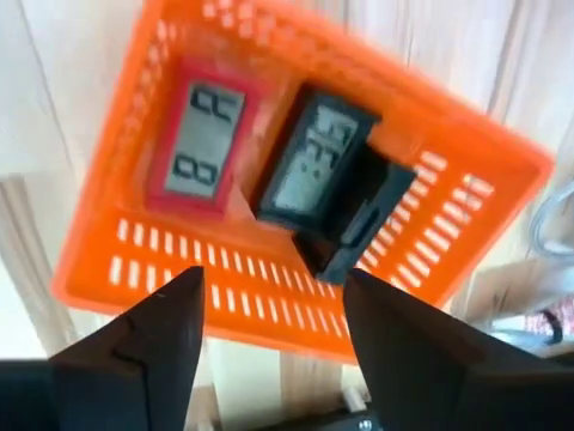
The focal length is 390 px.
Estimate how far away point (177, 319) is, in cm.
7.7
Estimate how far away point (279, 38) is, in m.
0.132
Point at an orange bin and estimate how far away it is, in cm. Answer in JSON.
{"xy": [250, 228], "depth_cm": 19.3}
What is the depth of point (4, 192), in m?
0.167
